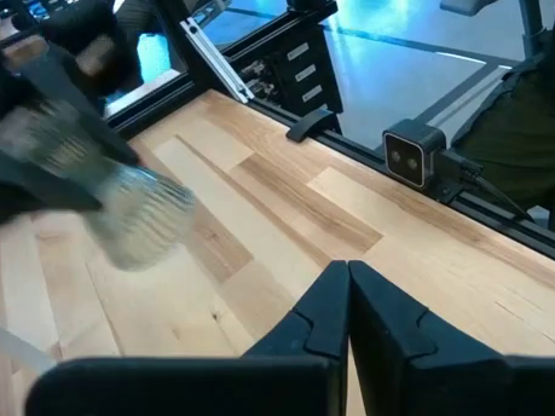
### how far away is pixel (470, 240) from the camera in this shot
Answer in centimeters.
28.4 cm

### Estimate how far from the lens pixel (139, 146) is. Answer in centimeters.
60.4 cm

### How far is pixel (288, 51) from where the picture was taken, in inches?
27.6 in

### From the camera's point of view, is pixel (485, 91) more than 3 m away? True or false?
false

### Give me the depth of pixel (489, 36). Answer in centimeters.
206.5 cm

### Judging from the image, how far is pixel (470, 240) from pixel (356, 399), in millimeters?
144 mm

